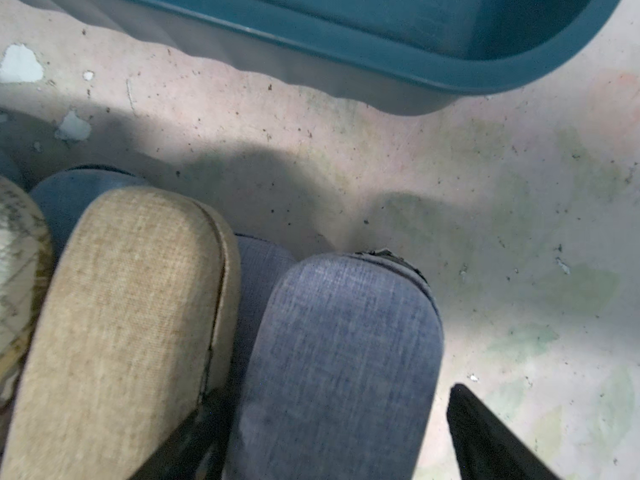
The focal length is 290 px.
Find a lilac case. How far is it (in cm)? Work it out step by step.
Pixel: (343, 324)
Edge pixels: (250, 355), (434, 393)
Size in pixels = sqrt((434 - 250)^2 + (393 - 355)^2) = 188 px
True size: about 5.3 cm
Distance = focal length * true size / size in pixels = 290 * 5.3 / 188 = 8.2 cm
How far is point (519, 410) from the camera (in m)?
0.164
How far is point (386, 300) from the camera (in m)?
0.080
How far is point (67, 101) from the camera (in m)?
0.140
